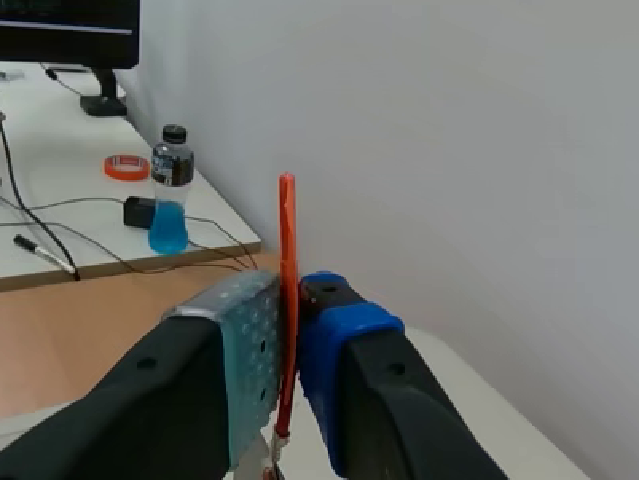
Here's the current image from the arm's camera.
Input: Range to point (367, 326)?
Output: That's 10.1 cm.
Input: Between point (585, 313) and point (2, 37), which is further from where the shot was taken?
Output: Point (2, 37) is more distant.
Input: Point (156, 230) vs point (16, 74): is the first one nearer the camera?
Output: yes
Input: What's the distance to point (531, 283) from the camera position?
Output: 72.1 cm or so.
